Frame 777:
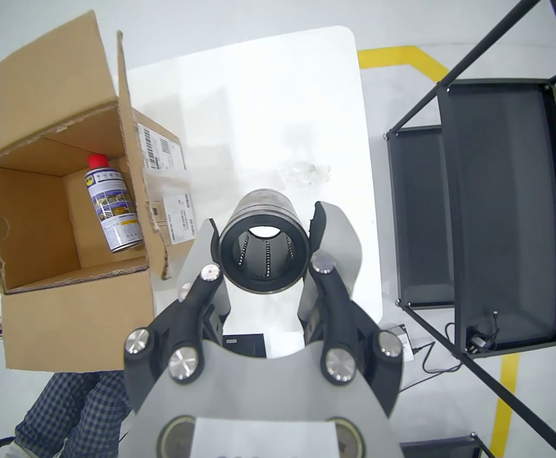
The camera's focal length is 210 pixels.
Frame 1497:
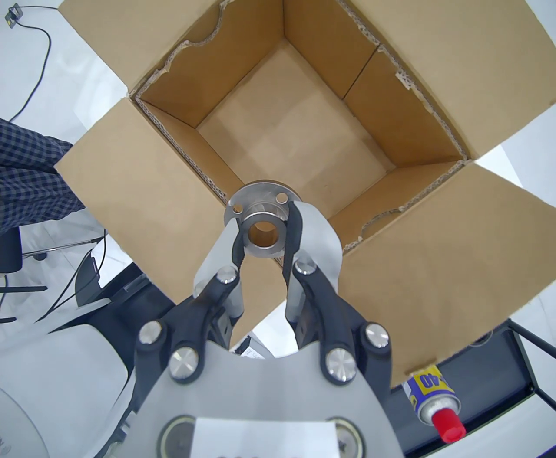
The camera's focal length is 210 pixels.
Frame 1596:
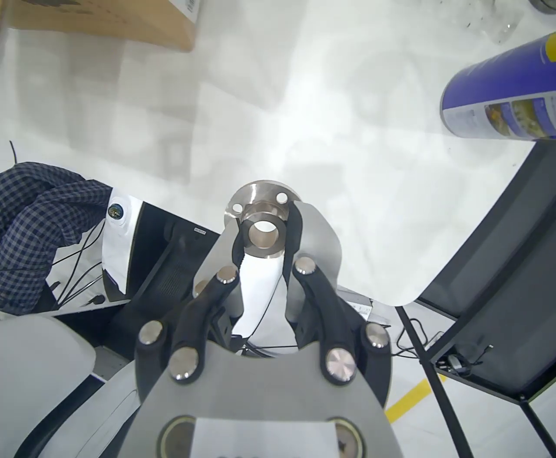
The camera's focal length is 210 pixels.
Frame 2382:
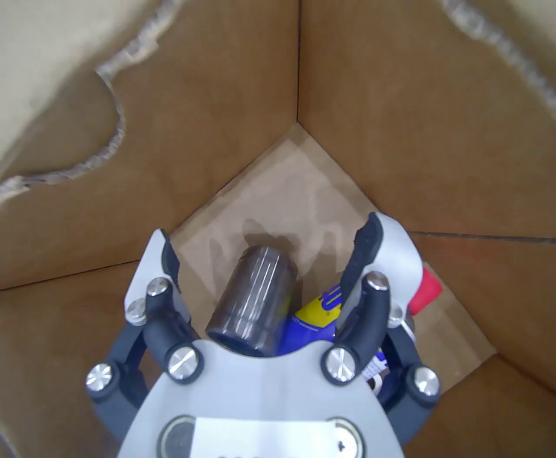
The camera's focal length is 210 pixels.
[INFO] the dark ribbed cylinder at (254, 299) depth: 0.138 m
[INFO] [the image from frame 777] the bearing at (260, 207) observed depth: 0.106 m
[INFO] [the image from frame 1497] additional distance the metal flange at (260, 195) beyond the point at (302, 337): 0.046 m
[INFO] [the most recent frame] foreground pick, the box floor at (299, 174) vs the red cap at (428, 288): The red cap
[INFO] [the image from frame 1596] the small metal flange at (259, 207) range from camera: 0.125 m
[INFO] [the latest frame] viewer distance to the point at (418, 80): 0.073 m
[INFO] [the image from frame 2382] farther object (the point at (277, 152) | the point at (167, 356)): The point at (277, 152)
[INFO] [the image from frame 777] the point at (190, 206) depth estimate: 0.420 m
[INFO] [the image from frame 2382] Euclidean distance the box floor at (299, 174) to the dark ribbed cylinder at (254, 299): 0.119 m
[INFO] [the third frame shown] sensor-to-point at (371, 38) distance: 0.178 m
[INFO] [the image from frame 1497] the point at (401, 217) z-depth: 0.221 m
